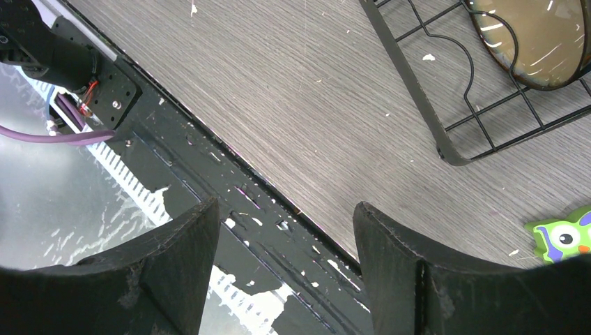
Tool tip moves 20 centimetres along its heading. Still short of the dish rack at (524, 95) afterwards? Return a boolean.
false
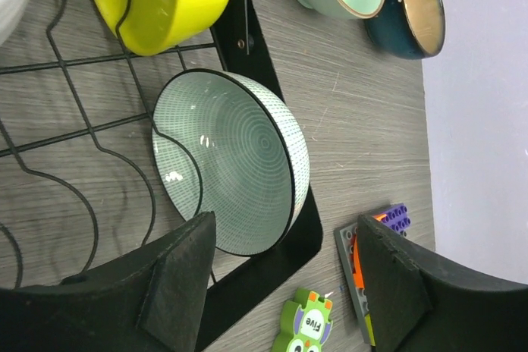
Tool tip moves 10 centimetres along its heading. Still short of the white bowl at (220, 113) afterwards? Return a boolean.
false
